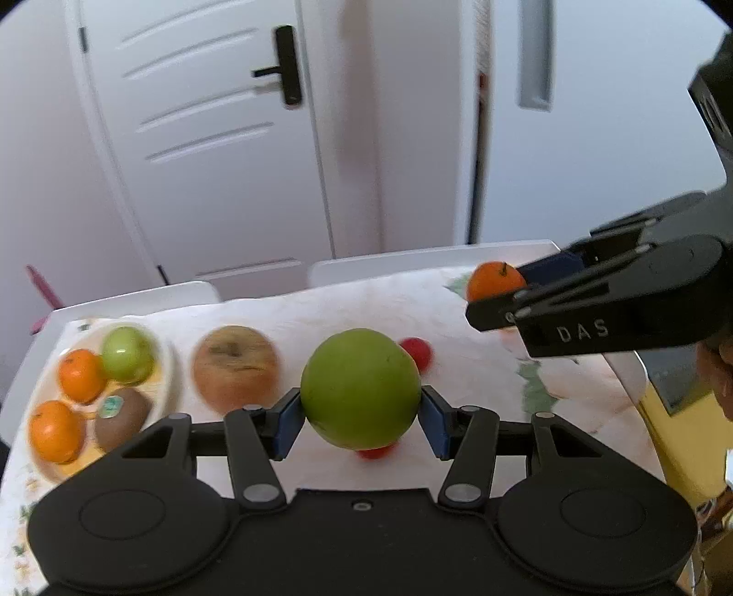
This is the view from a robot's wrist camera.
**Estimate, in the real 3D scene, the distance from the big russet apple seen at [235, 368] to the stickered kiwi seen at [122, 417]. I need it in metres. Return JSON.**
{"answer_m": 0.112}

**Which lies at a shorter distance from the camera: the stickered kiwi seen at [122, 417] or the cream bowl seen at [171, 367]? Return JSON.**
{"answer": "stickered kiwi"}

**What's the z-distance of the small green apple seen at [127, 354] from the camera, in metres? Return JSON.**
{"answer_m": 0.255}

**Give the depth of the bench seen at [293, 321] relative to the camera. I need it in metres. Return JSON.**
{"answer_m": 0.331}

**Please tell me the depth of the surface at [251, 278] as seen from the camera. I need it in metres. Return JSON.**
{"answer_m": 1.392}

**Is the big russet apple seen at [235, 368] nearer the camera than the large green apple seen at [361, 389] is? Return JSON.**
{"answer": false}

**How far is the bench seen at [293, 321] away from the large green apple seen at [361, 389], in metres? Return JSON.**
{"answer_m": 0.220}

